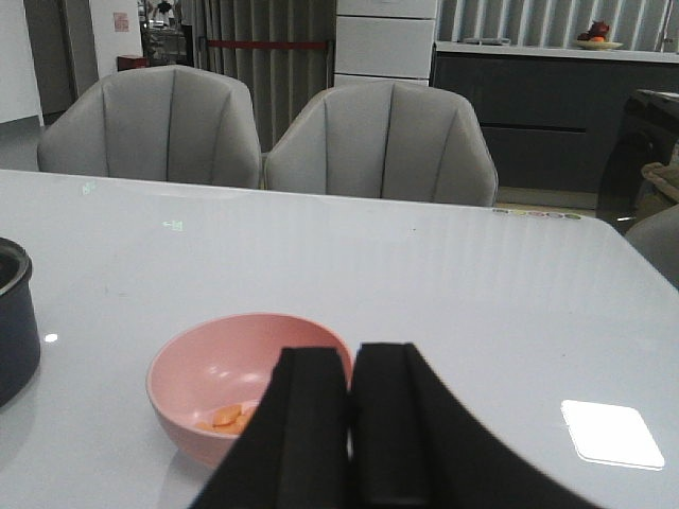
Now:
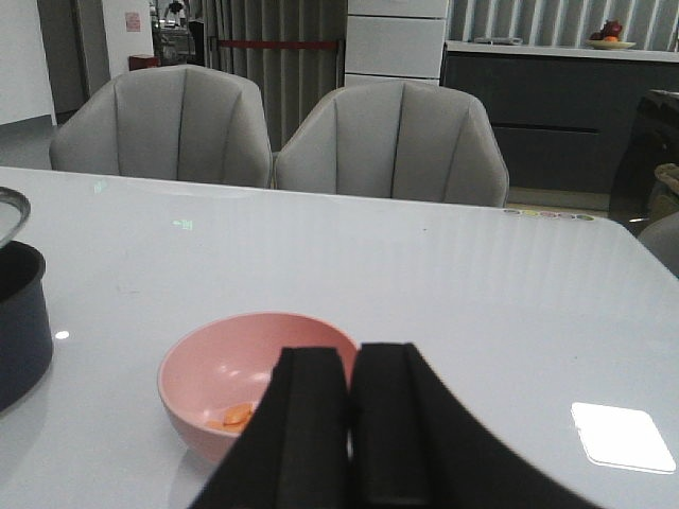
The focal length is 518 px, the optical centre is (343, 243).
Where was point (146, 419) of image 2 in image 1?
[136, 421]
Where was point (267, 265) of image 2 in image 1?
[257, 266]
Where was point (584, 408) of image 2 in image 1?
[574, 406]
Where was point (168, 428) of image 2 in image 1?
[157, 430]
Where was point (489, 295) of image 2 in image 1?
[478, 294]
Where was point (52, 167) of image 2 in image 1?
[39, 168]
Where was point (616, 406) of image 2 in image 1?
[604, 403]
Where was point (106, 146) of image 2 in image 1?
[94, 147]
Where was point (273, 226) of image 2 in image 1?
[263, 227]
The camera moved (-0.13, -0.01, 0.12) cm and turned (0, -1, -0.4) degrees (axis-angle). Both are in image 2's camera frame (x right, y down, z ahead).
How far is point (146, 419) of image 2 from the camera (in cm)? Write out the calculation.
Match in image 1: (136, 421)
Lens distortion: small
Without the rotation = (136, 421) rotated by (0, 1, 0.4) degrees = (145, 418)
Disparity in x = 145 - 146 = -1 px, too small to triangulate
Depth ≈ 38.3 cm
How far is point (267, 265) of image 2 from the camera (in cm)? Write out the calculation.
Match in image 1: (257, 266)
Lens distortion: small
Without the rotation = (257, 266) rotated by (0, 1, 0.4) degrees = (266, 265)
Disparity in x = 266 - 267 = -1 px, too small to triangulate
Depth ≈ 63.2 cm
